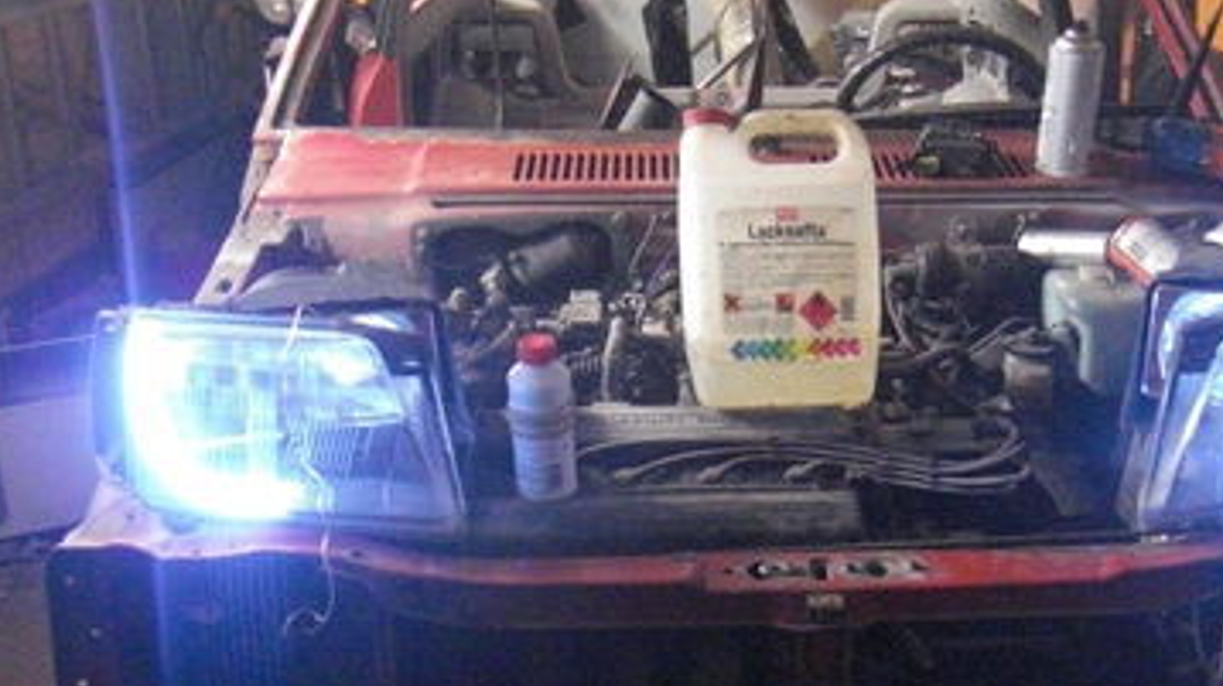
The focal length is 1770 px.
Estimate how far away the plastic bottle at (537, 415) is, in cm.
160.0
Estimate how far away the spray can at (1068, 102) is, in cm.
222.0
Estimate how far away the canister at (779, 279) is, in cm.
179.0
